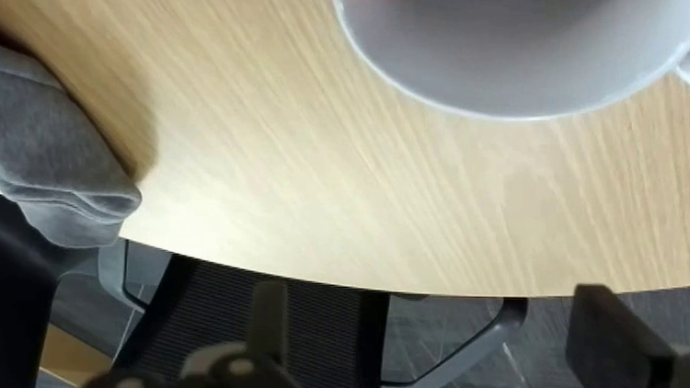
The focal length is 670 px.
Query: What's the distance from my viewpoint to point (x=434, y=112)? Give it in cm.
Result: Somewhere near 36.4 centimeters.
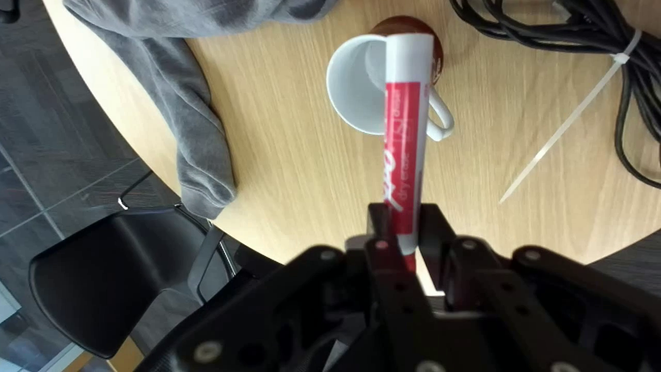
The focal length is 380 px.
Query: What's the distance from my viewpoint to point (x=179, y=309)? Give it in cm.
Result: Somewhere near 280.3 centimeters.
